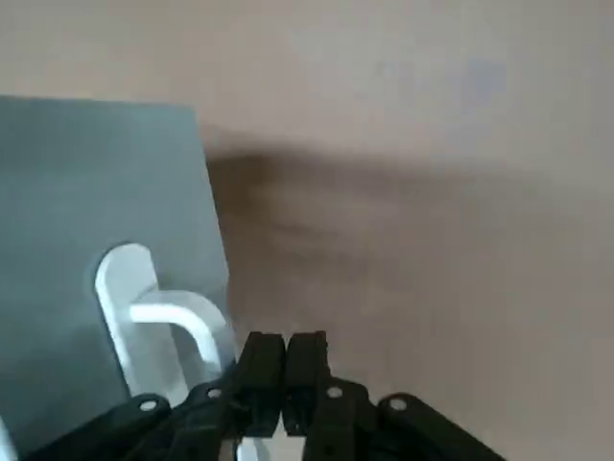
Given point (502, 133) and point (310, 218), the farther one from the lens is point (310, 218).
Between point (513, 248) and point (484, 89), the distance is 6 in.
The camera is separated from point (484, 89) by 13 in.
Point (258, 78) appears at a camera distance of 14 in.
